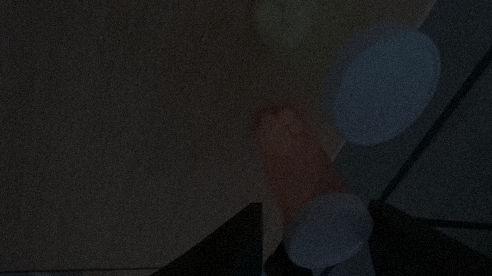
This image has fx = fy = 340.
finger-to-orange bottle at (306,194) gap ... 0.9 centimeters
